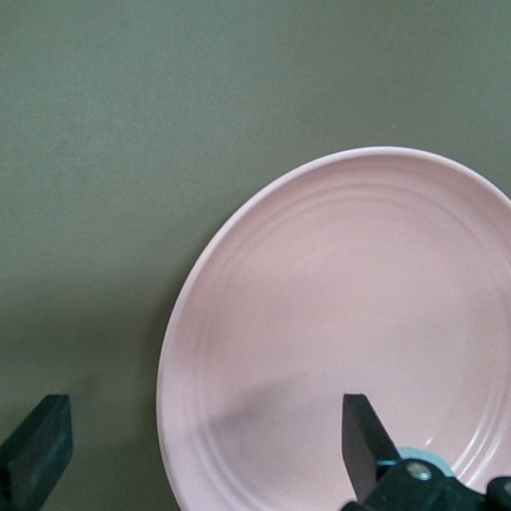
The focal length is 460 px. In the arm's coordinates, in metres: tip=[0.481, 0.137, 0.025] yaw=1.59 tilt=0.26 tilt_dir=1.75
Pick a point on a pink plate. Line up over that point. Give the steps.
Pink plate: at (382, 273)
Going straight down, the gripper lands at: (196, 380)
Error right in the image ≈ 0.092 m
Error up in the image ≈ 0.037 m
Image right, in the arm's axes = (cos(yaw), sin(yaw)) = (cos(1.59), sin(1.59)) = (-0.019, 1.000)
Image up, in the arm's axes = (-sin(yaw), cos(yaw)) = (-1.000, -0.019)
Move = error right × image right + error up × image up = 0.092 × (-0.019, 1.000) + 0.037 × (-1.000, -0.019) = (-0.039, 0.091) m
Target = tip + move = (0.481, 0.137) + (-0.039, 0.091) = (0.442, 0.228) m
Length of the move = √((-0.039)² + 0.091²) = 0.099 m
Lined up to begin with (within 0.02 m)? 0.099 ≥ 0.02, so no
